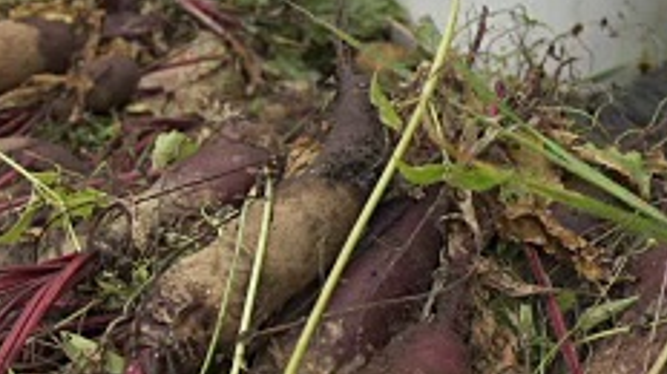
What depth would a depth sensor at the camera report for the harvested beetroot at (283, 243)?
123 cm.
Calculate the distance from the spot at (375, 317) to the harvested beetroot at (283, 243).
8 cm.
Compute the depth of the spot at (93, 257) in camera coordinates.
127 cm.
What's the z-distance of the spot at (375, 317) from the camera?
122 cm.
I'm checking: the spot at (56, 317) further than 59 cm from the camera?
Yes.
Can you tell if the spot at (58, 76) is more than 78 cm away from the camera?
Yes.
